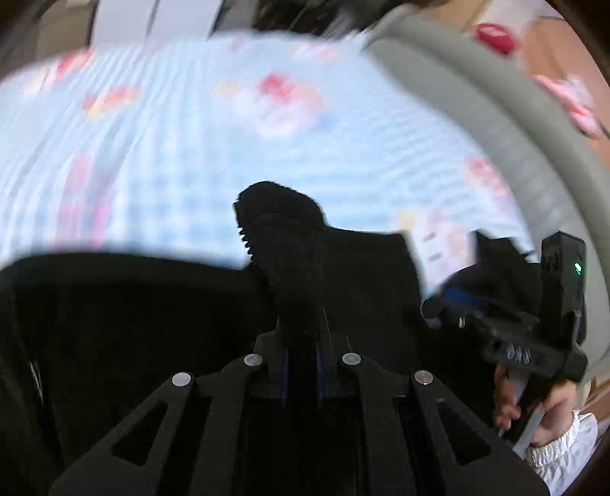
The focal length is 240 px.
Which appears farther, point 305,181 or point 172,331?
point 305,181

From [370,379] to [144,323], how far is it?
0.16 m

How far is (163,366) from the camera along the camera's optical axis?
0.450ft

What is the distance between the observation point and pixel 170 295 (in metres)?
0.16

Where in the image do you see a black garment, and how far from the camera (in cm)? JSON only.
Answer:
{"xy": [134, 324], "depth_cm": 14.3}

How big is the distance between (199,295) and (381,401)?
0.478 ft

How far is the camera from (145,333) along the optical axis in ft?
0.47

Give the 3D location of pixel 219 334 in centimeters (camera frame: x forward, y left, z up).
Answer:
(15.7, 5.9, -5.7)

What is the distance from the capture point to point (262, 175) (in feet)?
0.90

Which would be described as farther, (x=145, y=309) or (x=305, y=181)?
(x=305, y=181)

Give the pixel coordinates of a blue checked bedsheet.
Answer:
(191, 153)

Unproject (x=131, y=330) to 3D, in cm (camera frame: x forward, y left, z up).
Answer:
(14.2, 13.1, -5.8)

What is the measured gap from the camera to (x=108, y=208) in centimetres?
19.0

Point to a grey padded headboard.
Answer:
(496, 126)

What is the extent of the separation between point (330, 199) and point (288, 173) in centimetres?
6.3

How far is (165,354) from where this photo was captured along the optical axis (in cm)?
14.1

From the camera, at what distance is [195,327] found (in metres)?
0.15

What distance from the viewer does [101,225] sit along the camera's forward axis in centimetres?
18.2

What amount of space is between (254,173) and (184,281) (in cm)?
16.5
